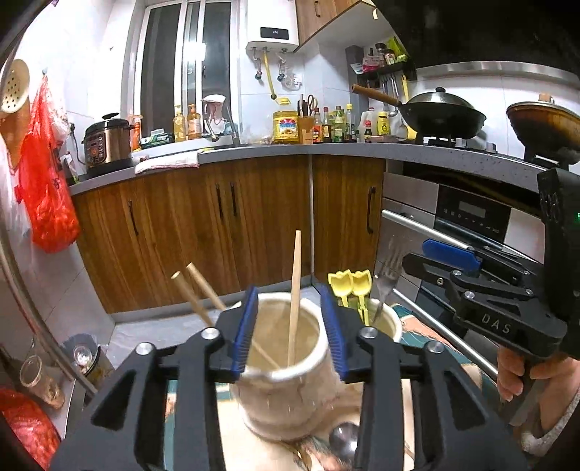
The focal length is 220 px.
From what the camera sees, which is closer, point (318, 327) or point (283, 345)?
point (318, 327)

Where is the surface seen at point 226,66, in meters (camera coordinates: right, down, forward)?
(-0.458, -1.295, 1.268)

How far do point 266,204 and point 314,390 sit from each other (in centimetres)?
92.1

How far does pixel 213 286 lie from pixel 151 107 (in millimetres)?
1320

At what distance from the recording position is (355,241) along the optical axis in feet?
2.610

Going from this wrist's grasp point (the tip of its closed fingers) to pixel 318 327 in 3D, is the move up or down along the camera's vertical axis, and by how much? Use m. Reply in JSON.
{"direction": "down", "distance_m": 0.031}

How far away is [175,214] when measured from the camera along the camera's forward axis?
86.9cm

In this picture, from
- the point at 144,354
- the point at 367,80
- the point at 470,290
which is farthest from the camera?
the point at 367,80

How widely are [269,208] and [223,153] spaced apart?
12.97 inches

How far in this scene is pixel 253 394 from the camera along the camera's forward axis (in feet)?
0.416

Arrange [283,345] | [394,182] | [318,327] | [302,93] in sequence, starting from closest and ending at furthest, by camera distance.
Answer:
1. [318,327]
2. [283,345]
3. [394,182]
4. [302,93]

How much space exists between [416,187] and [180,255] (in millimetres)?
953

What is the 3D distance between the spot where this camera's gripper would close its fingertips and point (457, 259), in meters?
0.153

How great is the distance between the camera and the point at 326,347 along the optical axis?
0.435 ft

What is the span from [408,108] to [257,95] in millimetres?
1078

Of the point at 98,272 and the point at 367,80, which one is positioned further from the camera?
the point at 367,80

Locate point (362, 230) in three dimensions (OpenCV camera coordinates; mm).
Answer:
(258, -27, 743)

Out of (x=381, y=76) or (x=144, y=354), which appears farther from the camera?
(x=381, y=76)

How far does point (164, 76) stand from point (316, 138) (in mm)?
1213

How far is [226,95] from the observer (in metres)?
1.359

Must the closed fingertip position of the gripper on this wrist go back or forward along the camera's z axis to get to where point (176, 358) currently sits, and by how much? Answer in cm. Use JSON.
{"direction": "back", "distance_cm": 6.2}

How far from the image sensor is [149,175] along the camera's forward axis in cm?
76.9

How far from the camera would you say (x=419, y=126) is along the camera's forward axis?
62.5 cm

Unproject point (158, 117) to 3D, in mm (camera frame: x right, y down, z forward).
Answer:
(-906, -849, 1208)

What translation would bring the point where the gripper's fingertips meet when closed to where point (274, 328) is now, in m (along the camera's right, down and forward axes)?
(-0.011, 0.042, 0.049)

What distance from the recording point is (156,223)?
0.849 metres

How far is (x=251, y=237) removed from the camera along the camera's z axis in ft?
3.408
